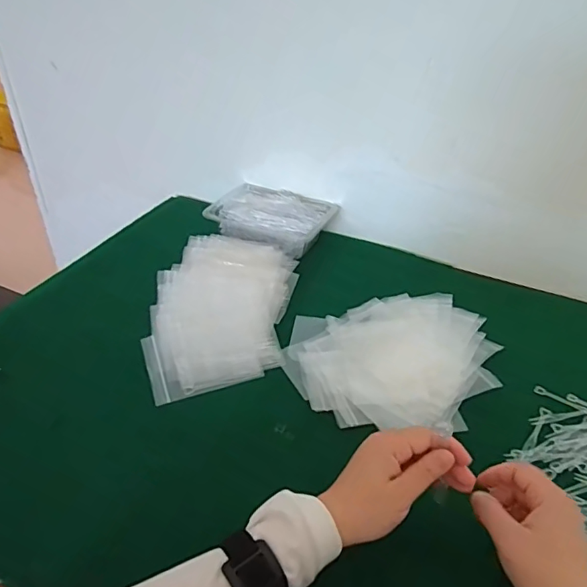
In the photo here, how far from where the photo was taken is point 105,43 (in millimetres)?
822

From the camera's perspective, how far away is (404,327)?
0.62m

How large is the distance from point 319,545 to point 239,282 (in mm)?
342

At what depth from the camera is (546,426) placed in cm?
53.4

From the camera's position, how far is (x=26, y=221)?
1.97 meters

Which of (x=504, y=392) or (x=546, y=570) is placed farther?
(x=504, y=392)

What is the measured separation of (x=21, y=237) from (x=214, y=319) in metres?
1.66

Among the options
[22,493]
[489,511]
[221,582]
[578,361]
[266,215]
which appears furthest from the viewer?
[266,215]

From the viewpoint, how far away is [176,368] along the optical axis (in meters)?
0.58

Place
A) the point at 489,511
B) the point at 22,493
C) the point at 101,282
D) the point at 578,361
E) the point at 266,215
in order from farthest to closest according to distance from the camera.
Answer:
the point at 266,215 → the point at 101,282 → the point at 578,361 → the point at 22,493 → the point at 489,511

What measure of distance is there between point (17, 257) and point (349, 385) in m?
1.79

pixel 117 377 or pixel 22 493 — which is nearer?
pixel 22 493

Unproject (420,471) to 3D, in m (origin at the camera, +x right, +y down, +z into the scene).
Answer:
(0.098, 0.137, 0.402)

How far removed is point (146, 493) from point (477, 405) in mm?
357

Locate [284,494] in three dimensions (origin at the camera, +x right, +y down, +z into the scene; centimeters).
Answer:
(-0.7, 15.8, 41.2)

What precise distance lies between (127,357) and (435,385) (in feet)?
1.17

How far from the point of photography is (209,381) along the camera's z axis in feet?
1.90

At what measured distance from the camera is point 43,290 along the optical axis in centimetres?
67.2

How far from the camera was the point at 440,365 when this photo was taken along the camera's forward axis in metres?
0.57

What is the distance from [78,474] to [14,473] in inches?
2.35

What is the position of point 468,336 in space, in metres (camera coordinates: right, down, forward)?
(0.205, 0.050, 0.608)

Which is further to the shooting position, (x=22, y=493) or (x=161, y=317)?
(x=161, y=317)

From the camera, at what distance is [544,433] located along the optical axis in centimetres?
52.7
